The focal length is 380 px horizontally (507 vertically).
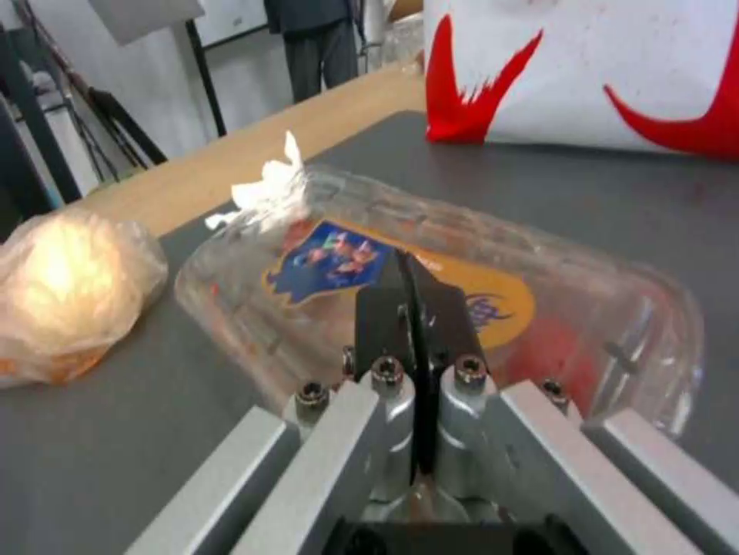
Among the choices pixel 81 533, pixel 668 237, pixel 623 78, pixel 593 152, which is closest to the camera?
pixel 81 533

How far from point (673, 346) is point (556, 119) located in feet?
0.50

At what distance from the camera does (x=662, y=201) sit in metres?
0.21

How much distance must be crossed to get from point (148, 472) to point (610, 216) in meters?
0.25

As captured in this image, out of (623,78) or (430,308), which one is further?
(623,78)

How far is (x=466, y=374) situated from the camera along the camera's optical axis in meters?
0.09

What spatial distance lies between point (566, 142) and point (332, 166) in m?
0.20

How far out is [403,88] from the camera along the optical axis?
1.849 ft

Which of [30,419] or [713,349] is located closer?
[713,349]

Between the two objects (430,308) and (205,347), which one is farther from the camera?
(205,347)

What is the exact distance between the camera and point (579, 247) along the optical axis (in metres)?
0.20

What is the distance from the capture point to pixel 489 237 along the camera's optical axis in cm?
22.6

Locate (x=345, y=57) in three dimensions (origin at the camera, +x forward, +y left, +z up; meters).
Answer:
(1.751, 0.109, 0.779)

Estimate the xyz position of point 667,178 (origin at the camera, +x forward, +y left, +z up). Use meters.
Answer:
(0.222, -0.179, 0.045)

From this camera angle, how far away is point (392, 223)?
0.26 metres

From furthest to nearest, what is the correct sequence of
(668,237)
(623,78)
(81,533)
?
(623,78) → (668,237) → (81,533)

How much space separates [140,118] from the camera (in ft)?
7.82

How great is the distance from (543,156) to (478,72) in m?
0.07

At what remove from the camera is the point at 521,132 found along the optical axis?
11.24 inches

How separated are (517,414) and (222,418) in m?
0.13

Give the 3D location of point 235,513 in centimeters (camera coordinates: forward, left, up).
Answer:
(6.7, 2.4, -3.2)

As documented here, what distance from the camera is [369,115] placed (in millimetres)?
491

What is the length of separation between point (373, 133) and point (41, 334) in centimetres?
31.9
